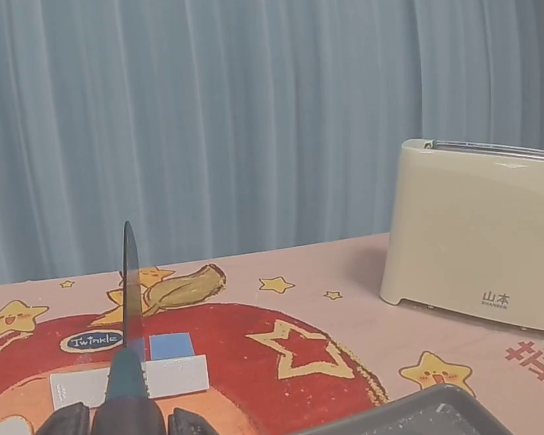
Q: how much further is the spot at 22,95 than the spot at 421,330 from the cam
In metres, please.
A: About 0.380 m.
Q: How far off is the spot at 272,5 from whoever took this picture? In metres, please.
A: About 0.879 m.
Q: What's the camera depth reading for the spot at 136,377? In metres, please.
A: About 0.089 m.
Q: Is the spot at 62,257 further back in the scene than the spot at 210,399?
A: Yes.
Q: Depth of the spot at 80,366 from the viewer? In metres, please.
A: About 0.240 m.
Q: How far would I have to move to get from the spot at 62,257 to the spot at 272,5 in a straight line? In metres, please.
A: About 0.914 m.
